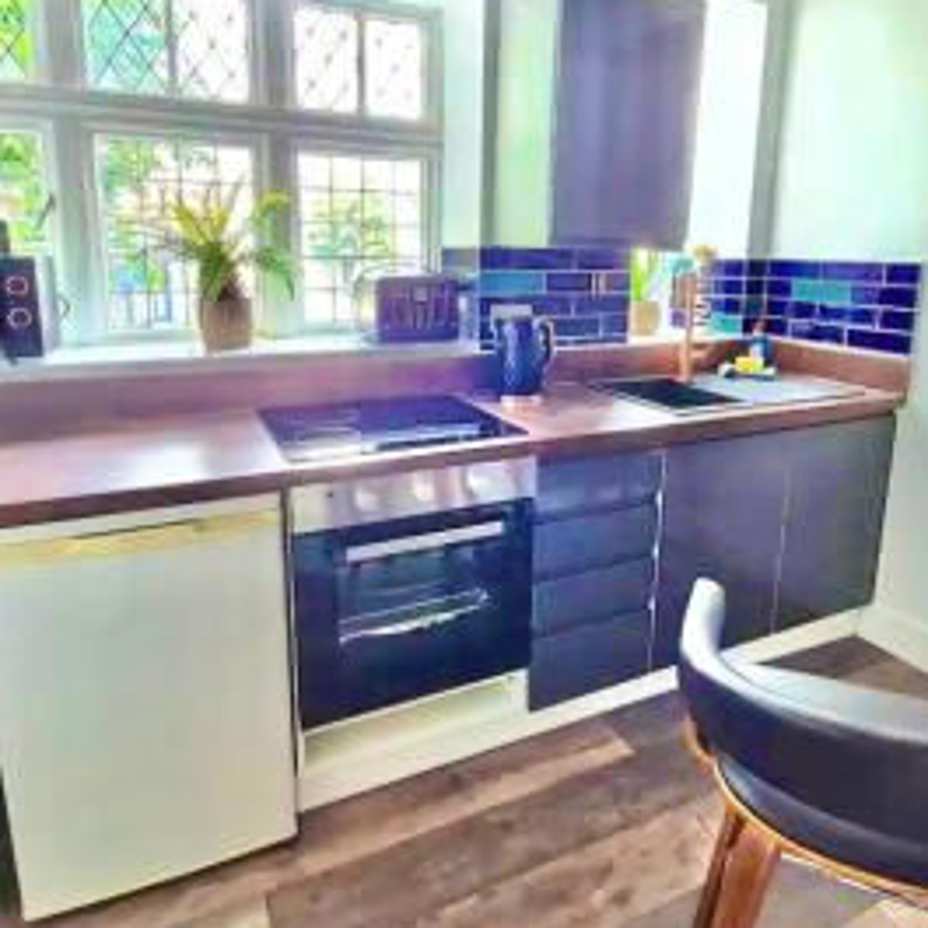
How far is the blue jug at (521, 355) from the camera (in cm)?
197.3
